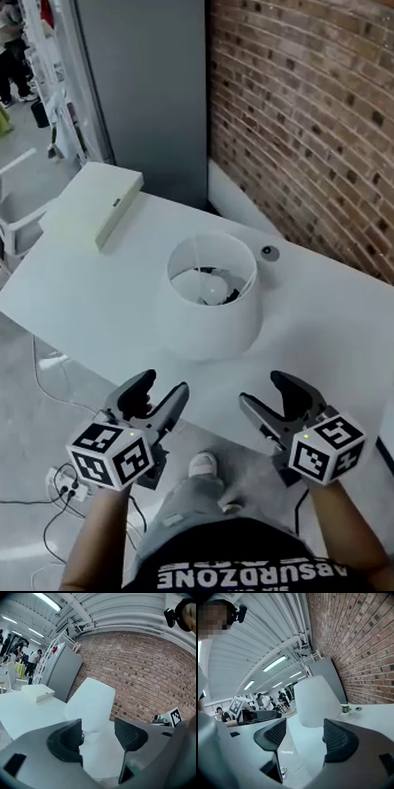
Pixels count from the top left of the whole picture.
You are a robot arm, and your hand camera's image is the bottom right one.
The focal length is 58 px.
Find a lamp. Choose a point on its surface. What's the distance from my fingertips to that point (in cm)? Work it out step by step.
Where the fingertips would meet: at (299, 717), depth ≈ 10.7 cm
Lamp: at (315, 702), depth ≈ 18.8 cm
Forward = object depth − fingertip depth = 18.8 − 10.7 = 8.1 cm
Right of the fingertips ≈ 5.0 cm
Down from the fingertips ≈ -1.4 cm
Total distance = √(forward² + right² + down²) = √(8.1² + 5.0² + (-1.4)²) = 9.6 cm
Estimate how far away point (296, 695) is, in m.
0.233
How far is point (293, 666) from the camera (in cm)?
379.4
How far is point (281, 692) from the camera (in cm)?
398.2
